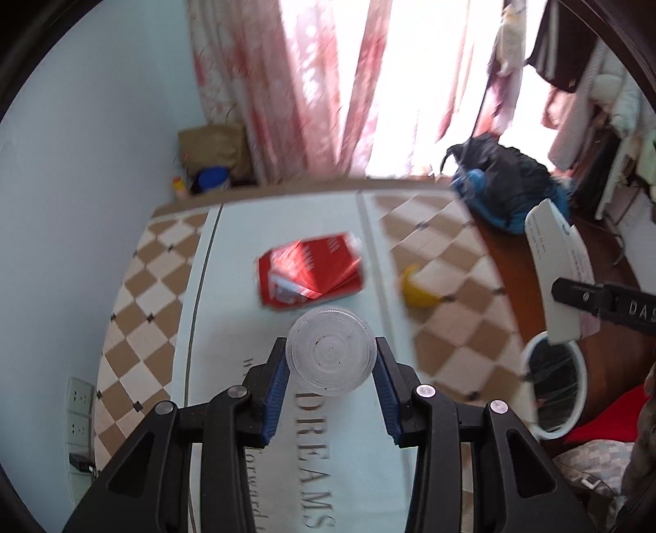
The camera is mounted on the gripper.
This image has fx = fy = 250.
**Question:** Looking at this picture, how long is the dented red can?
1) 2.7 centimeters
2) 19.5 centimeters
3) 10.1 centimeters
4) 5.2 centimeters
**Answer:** 3

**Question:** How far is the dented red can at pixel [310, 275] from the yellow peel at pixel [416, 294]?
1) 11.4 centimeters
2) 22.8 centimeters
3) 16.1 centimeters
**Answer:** 1

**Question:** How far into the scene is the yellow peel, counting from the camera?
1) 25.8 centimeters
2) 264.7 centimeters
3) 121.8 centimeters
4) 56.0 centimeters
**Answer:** 1

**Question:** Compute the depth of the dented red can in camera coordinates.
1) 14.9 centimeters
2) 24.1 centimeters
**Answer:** 2

